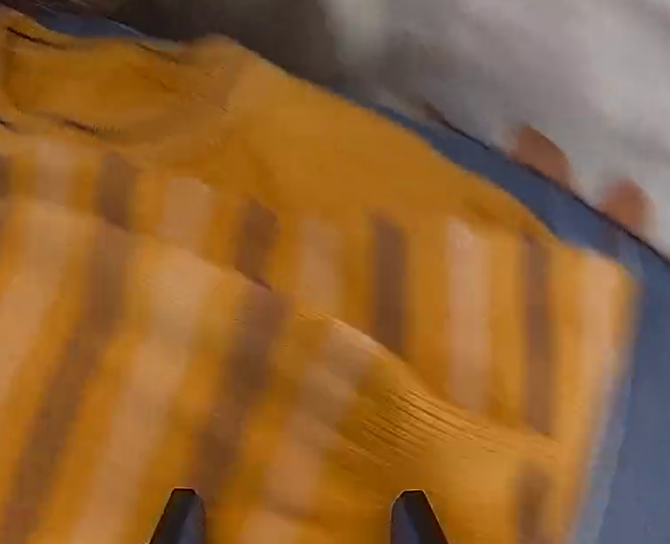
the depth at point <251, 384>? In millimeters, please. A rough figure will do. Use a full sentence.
In this image, the depth of point <251, 384> is roughly 126 millimetres.
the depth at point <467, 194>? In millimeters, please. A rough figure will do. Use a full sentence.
In this image, the depth of point <467, 194> is roughly 175 millimetres.
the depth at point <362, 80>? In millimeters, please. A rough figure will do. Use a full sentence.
In this image, the depth of point <362, 80> is roughly 249 millimetres.
